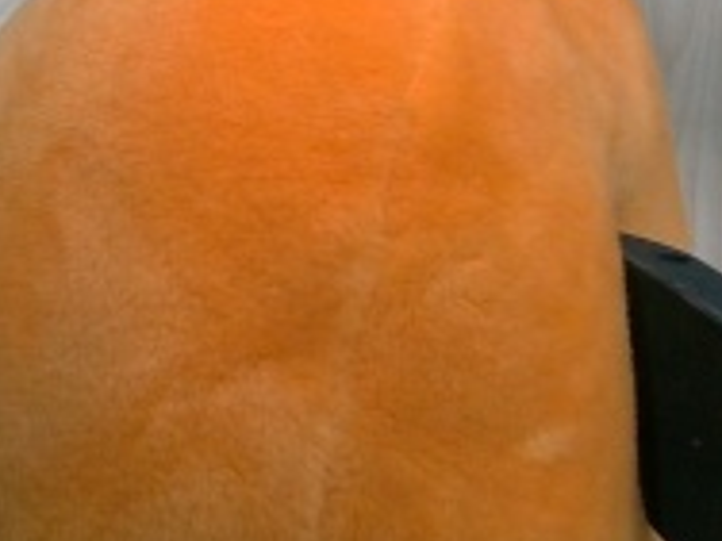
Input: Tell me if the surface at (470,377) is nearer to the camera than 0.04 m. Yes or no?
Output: No.
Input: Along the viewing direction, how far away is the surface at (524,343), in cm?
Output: The distance from the camera to the surface at (524,343) is 7.2 cm.
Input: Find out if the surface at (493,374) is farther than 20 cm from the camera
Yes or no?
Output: No.
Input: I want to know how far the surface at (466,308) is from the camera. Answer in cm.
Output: The distance from the camera to the surface at (466,308) is 7.1 cm.
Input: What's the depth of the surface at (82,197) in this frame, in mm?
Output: The depth of the surface at (82,197) is 70 mm.
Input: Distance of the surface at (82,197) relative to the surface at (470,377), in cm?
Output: The surface at (82,197) lies at a distance from the surface at (470,377) of about 3.6 cm.
